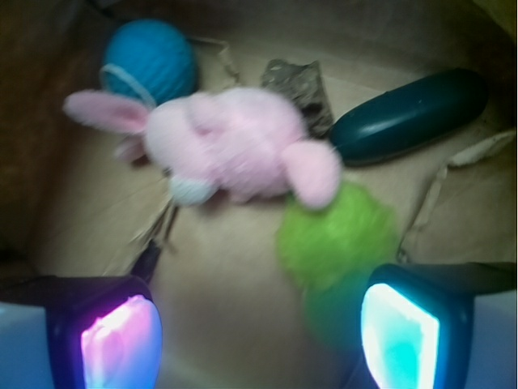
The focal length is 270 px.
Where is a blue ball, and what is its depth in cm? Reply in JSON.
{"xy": [150, 64], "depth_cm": 10.7}
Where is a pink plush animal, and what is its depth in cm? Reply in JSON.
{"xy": [238, 141], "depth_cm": 8.9}
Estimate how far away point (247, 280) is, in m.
0.127
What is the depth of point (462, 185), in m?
0.112
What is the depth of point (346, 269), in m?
0.090
